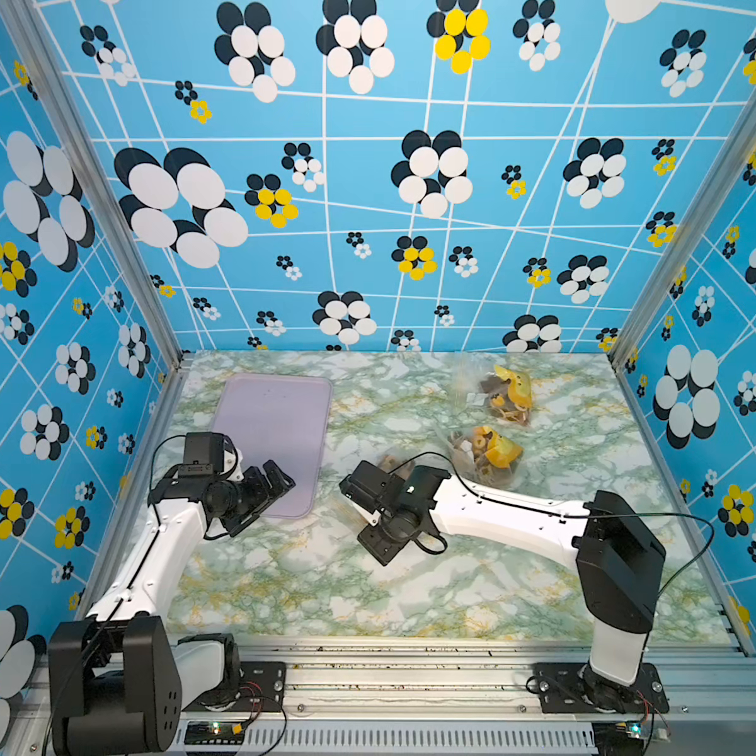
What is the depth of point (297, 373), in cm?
119.4
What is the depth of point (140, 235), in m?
1.00
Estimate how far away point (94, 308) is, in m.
0.93
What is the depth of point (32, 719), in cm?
73.4
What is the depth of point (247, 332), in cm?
121.9
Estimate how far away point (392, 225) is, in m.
0.99
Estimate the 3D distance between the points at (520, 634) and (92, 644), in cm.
66.7
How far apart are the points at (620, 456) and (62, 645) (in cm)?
105.2
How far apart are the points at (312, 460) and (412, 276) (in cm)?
49.0
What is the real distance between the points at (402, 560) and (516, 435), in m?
0.40
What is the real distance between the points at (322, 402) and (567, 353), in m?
0.67
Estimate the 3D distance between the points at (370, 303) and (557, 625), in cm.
78.8
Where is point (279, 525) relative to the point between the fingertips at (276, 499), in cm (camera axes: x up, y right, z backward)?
-6.9, -0.9, -7.7
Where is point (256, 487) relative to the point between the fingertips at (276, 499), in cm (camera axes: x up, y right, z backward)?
4.0, -1.4, 9.5
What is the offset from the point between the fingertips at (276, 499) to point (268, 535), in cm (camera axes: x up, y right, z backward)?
-8.7, -2.9, -6.3
